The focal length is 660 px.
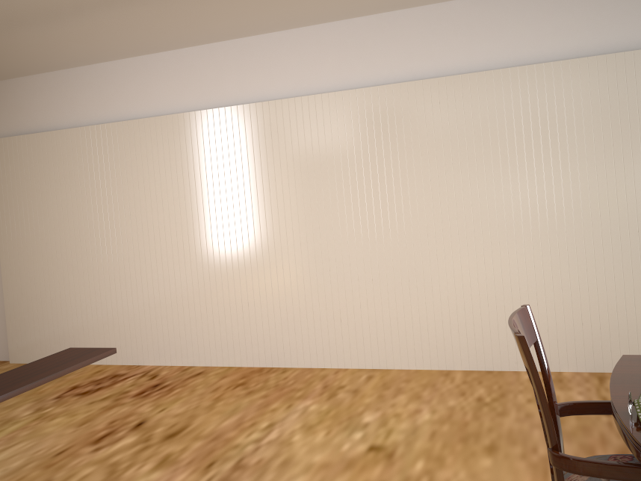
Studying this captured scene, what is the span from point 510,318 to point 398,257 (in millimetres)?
2940

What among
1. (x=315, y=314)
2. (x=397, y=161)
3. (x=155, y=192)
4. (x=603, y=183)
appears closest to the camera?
(x=603, y=183)

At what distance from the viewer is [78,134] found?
17.4ft

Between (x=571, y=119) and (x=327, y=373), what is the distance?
2325 millimetres

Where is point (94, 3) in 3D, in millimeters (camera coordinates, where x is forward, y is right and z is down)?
(3664, -1290, -1352)

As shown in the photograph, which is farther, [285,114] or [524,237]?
[285,114]

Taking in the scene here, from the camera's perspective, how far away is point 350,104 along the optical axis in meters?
4.53

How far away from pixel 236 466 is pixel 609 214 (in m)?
2.64

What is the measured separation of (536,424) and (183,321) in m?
2.76

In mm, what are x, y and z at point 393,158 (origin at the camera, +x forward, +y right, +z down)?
(4473, 495, -557)

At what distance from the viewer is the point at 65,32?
423 cm

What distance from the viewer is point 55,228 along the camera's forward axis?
5465 millimetres

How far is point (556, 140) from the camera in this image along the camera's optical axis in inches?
162

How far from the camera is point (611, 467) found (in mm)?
1370

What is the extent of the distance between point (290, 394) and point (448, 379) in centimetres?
102

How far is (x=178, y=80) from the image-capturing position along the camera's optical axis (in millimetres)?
5027

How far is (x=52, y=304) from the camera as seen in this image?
5549 mm

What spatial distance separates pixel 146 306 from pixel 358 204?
193cm

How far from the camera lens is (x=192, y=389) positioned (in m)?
4.54

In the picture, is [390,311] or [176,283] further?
[176,283]

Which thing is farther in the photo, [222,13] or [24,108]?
[24,108]

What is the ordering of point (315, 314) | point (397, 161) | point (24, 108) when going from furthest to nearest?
point (24, 108) > point (315, 314) > point (397, 161)

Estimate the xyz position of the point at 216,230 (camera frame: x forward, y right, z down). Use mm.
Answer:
(4973, -787, -77)
